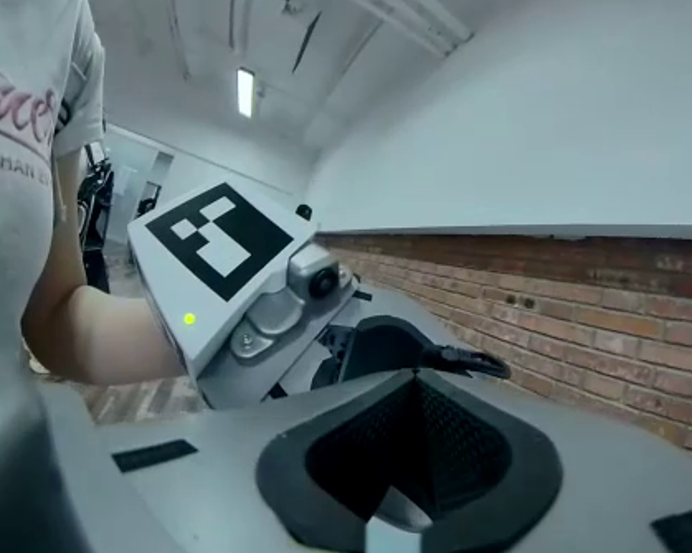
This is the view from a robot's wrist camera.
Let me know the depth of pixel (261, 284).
12.0 cm

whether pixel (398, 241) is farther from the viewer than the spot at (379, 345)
Yes

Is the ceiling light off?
No, it's lit.

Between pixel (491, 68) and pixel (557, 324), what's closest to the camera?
Pixel (557, 324)

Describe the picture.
A person in a light T-shirt stands beside a pale table in a white room with a partly brick wall, near a white device bearing a black-and-white square marker, with dark gripper parts in the foreground.

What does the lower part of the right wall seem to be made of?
It seems to be made of reddish-brown bricks.

